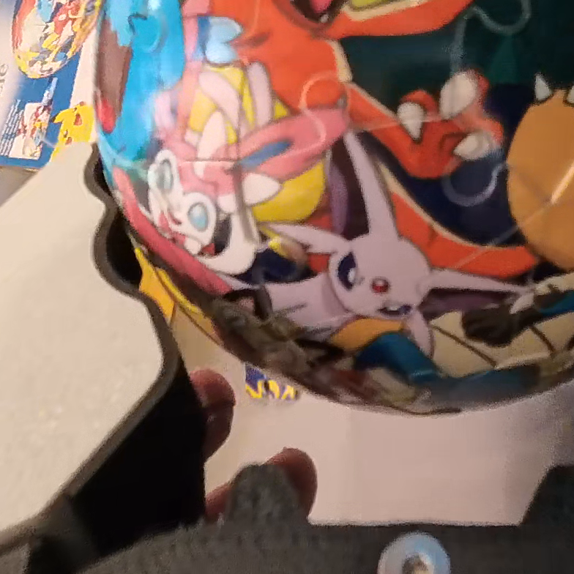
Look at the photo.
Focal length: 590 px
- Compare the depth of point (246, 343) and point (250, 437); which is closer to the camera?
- point (246, 343)
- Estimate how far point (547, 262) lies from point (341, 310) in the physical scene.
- 28 mm
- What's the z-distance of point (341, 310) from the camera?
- 83 mm
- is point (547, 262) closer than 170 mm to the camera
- yes
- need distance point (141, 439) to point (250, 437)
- 202 mm
